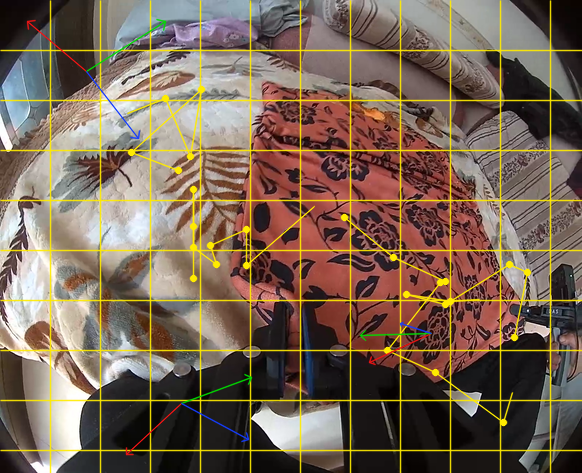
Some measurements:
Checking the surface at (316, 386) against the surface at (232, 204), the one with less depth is the surface at (316, 386).
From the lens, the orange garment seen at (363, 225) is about 0.229 m away.
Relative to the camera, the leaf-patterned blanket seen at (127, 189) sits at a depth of 0.177 m.
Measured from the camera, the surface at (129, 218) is 0.164 m away.
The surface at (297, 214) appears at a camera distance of 0.213 m.
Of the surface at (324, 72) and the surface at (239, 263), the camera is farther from the surface at (324, 72).
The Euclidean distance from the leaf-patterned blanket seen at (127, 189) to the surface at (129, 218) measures 0.040 m.
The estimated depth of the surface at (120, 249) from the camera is 0.148 m.
